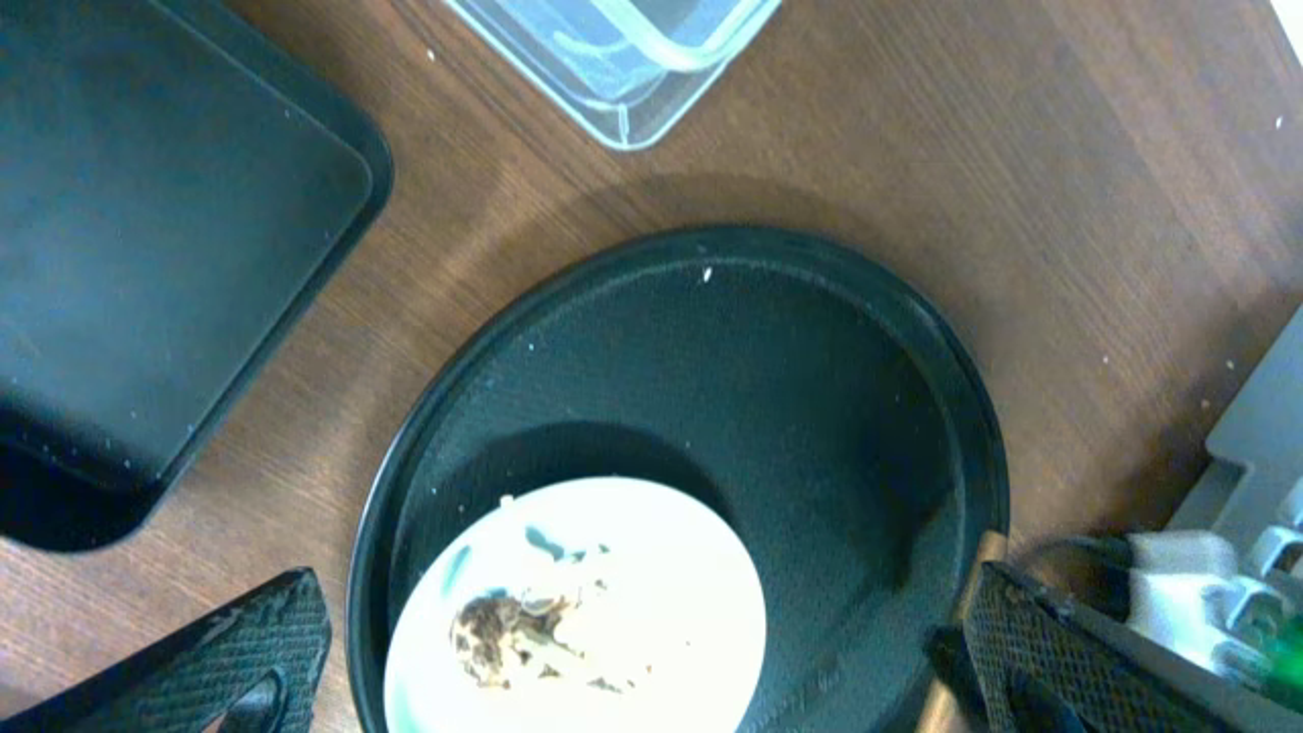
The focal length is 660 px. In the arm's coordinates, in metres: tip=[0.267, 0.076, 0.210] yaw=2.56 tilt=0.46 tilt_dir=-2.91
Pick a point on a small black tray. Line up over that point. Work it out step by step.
Small black tray: pixel (725, 365)
Spot straight below the gripper: (498, 383)
Error right in the picture ~ 0.114 m
Error up in the picture ~ 0.005 m
Picture right, in the arm's axes = (cos(yaw), sin(yaw)) = (cos(2.56), sin(2.56)) = (-0.836, 0.549)
Picture up, in the arm's axes = (-sin(yaw), cos(yaw)) = (-0.549, -0.836)
Move = error right * picture right + error up * picture up = 0.114 * (-0.836, 0.549) + 0.005 * (-0.549, -0.836) = (-0.098, 0.058) m
Target = tip + move = (0.267, 0.076) + (-0.098, 0.058) = (0.169, 0.134) m
Distance to move = sqrt((-0.098)**2 + 0.058**2) = 0.114 m
Lined up before moving (within 0.02 m)? 0.114 >= 0.02, so no
